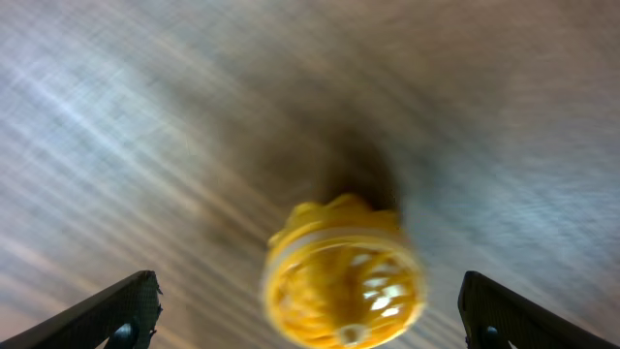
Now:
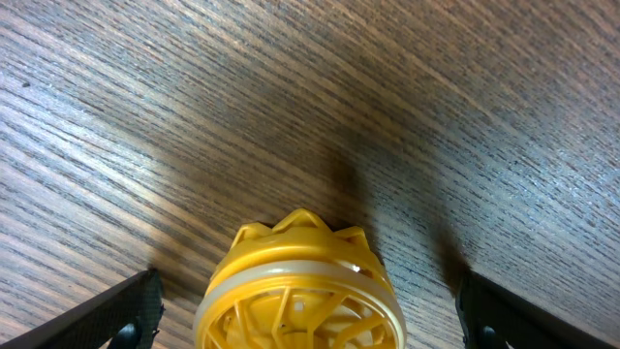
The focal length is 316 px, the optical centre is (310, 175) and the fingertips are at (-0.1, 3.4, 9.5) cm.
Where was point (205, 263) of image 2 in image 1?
[249, 224]
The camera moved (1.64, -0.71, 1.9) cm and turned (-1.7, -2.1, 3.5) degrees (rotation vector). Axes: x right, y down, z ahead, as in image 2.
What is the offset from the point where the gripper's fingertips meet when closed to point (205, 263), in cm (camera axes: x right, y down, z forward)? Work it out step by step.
Same point in image 1: (249, 224)
Lens distortion: small
Corrected for the turn = (249, 224) rotated by (1.7, 2.1, -3.5) degrees = (264, 217)
Shift in x = 264 − 205 = 59 px
Pixels from centre = 264 − 310 = -46 px
Depth = (focal length × move right − pixels from centre × move ahead) / shift = (316 × 1.64 − (-46) × 1.9) / 59 = (518.24 − (-87.4)) / 59 = 605.64 / 59 = 10.3 cm
Right of the camera = (x − centre x) × depth / focal length = (205 − 310) × 10.3 / 316 = -3.4 cm
Down from the camera = (y − centre y) × depth / focal length = (263 − 175) × 10.3 / 316 = 2.9 cm
Offset = (right, down, depth) − fingertips = (-3.4, 2.9, 10.3) − (-0.1, 3.4, 9.5) = (-3.3, -0.5, 0.8) cm
Between the fingers? maybe
